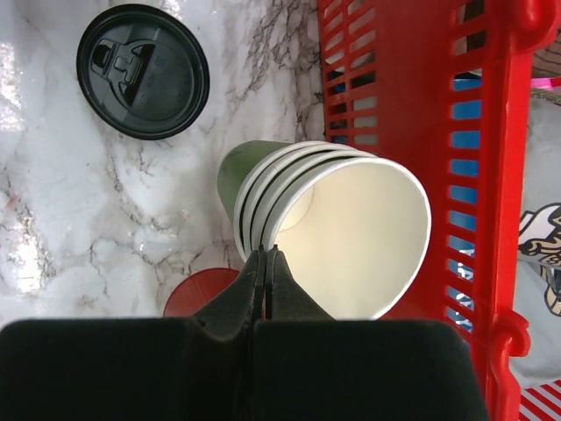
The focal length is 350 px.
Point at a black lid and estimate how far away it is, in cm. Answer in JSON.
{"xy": [141, 63], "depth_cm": 25.6}
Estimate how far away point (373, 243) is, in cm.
19.9
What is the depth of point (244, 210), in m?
0.178
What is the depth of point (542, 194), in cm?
19.7
